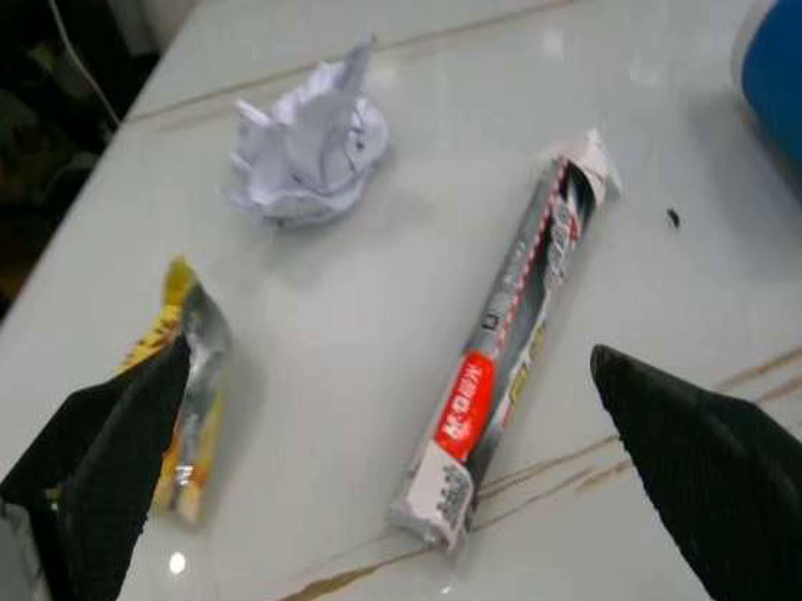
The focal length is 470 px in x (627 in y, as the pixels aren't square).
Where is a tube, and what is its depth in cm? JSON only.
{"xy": [504, 365], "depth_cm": 20.8}
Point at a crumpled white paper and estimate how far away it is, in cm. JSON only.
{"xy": [310, 136], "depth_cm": 29.0}
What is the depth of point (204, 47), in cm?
54.0
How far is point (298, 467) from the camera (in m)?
0.235
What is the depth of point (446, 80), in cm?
38.7
